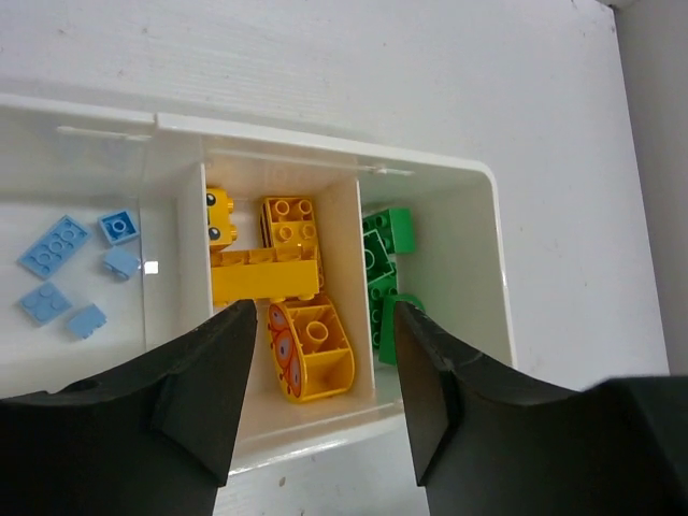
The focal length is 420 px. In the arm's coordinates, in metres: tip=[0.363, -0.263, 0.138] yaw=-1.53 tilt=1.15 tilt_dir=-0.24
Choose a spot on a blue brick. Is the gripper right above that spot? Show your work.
Blue brick: at (44, 258)
Going straight down, the gripper lands at: (227, 324)
Gap right in the image ≈ -0.097 m
Gap up in the image ≈ 0.032 m
Image right, in the arm's axes = (cos(yaw), sin(yaw)) = (cos(-1.53), sin(-1.53)) = (0.041, -0.999)
Image up, in the arm's axes = (-sin(yaw), cos(yaw)) = (0.999, 0.041)
Move = gap right × image right + gap up × image up = -0.097 × (0.041, -0.999) + 0.032 × (0.999, 0.041) = (0.028, 0.098) m
Goal = tip + move = (0.363, -0.263) + (0.028, 0.098) = (0.391, -0.165) m
Distance to move = √(0.028² + 0.098²) = 0.102 m
Lined up (within 0.02 m)? 0.102 ≥ 0.02, so no
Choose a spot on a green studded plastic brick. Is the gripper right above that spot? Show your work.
Green studded plastic brick: at (392, 223)
Going straight down, the gripper lands at: (227, 324)
Gap right in the image ≈ 0.102 m
Gap up in the image ≈ 0.070 m
Image right, in the arm's axes = (cos(yaw), sin(yaw)) = (cos(-1.53), sin(-1.53)) = (0.041, -0.999)
Image up, in the arm's axes = (-sin(yaw), cos(yaw)) = (0.999, 0.041)
Move = gap right × image right + gap up × image up = 0.102 × (0.041, -0.999) + 0.070 × (0.999, 0.041) = (0.074, -0.099) m
Goal = tip + move = (0.363, -0.263) + (0.074, -0.099) = (0.437, -0.362) m
Distance to move = √(0.074² + (-0.099)²) = 0.124 m
Lined up (within 0.02 m)? 0.124 ≥ 0.02, so no
